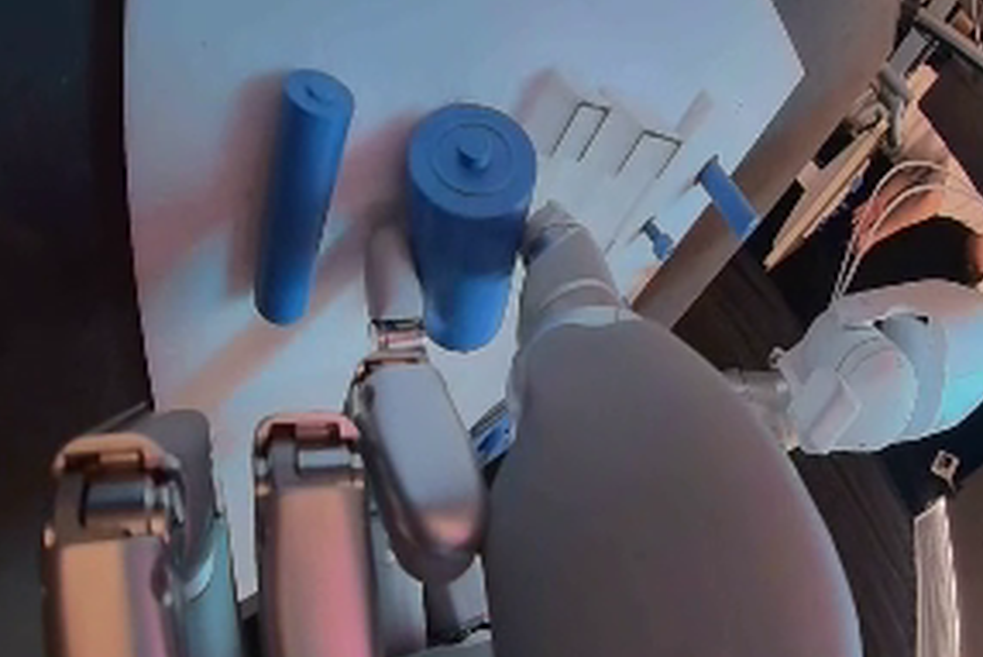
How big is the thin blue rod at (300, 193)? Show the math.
True span ≈ 5.0 cm
Edges: (279, 325), (321, 73)
Span in pixels = √((321 - 279)² + (325 - 73)²) = 255 px
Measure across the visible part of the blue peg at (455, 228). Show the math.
True span ≈ 2.9 cm
Edges: (407, 228), (524, 228)
Span in pixels = 524 - 407 = 117 px
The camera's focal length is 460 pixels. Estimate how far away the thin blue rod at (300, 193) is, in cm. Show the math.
Depth = focal length · true span / span in pixels = 460 · 5.0 / 255 = 9.0 cm
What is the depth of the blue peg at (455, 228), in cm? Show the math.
Depth = focal length · true span / span in pixels = 460 · 2.9 / 117 = 11.4 cm
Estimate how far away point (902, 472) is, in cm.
215.0
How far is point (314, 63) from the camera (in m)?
0.084
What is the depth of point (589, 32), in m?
0.127
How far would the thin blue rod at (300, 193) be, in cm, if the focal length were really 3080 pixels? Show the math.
Depth = focal length · true span / span in pixels = 3080 · 5.0 / 255 = 60.4 cm
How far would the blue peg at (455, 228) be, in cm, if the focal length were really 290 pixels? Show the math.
Depth = focal length · true span / span in pixels = 290 · 2.9 / 117 = 7.2 cm
